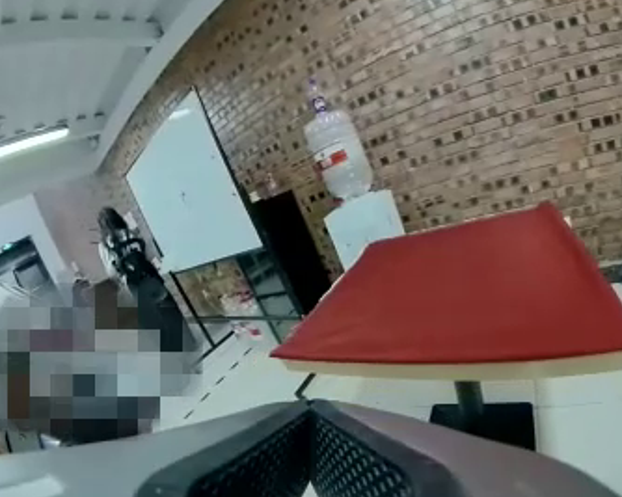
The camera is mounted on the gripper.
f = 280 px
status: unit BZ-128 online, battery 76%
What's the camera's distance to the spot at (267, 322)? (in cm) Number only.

203

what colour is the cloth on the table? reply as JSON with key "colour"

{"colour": "red"}

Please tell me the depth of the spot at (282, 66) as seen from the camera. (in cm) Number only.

163

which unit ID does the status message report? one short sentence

The unit ID is BZ-128.

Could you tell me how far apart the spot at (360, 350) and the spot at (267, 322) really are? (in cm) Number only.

165

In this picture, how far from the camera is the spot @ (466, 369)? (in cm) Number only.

35

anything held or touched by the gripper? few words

nothing, it's empty

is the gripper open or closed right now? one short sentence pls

The gripper looks closed, with its two fingers together.

